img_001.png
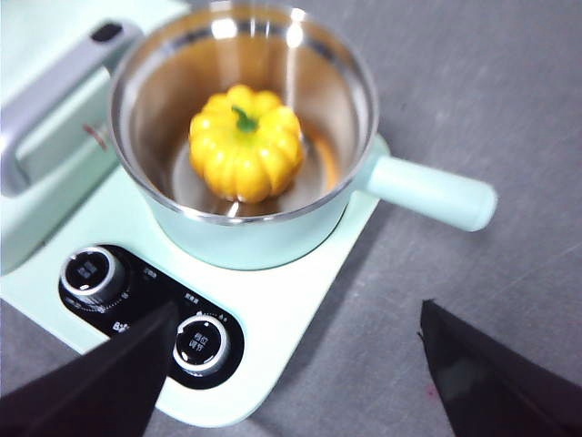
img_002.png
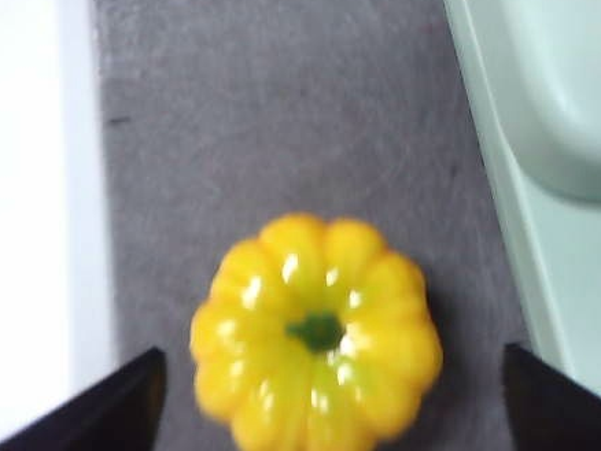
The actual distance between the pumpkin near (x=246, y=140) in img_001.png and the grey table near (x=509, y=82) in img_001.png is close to 339 millimeters.
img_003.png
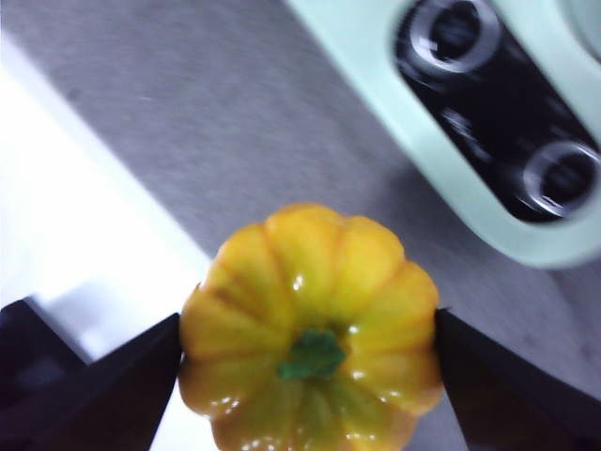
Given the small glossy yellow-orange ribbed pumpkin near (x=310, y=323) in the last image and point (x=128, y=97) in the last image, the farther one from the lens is point (x=128, y=97) in the last image.
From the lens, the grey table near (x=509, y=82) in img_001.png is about 454 millimeters away.
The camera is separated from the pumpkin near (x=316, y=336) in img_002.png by 189 millimeters.
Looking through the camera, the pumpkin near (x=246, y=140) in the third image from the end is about 270 millimeters away.
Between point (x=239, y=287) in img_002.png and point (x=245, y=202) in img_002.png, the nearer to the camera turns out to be point (x=239, y=287) in img_002.png.
